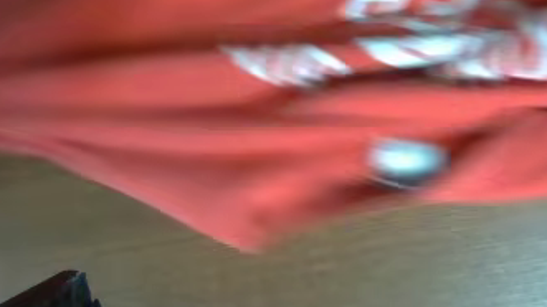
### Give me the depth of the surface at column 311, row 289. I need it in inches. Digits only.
14.0

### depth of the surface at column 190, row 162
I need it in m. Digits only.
0.359

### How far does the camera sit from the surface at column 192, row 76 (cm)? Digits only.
35.1

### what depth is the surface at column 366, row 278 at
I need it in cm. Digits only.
35.0

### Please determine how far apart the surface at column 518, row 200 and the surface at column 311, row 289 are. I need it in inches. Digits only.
5.7

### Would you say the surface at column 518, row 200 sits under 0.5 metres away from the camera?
yes

